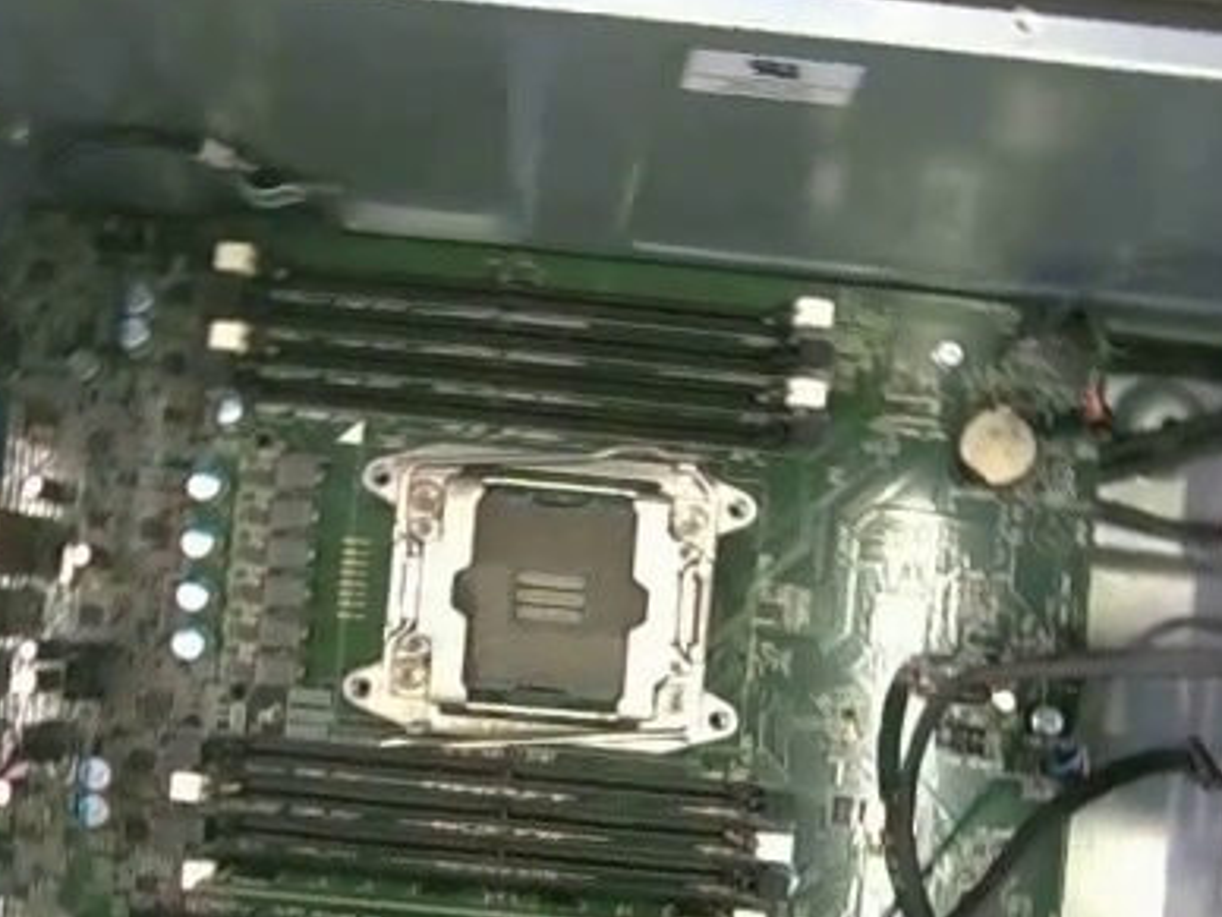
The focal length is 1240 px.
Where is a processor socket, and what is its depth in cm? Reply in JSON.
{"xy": [549, 578], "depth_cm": 33.1}
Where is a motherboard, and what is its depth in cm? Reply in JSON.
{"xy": [401, 625], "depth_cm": 33.0}
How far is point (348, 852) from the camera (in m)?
0.330
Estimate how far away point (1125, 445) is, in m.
0.345
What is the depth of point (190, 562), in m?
0.332
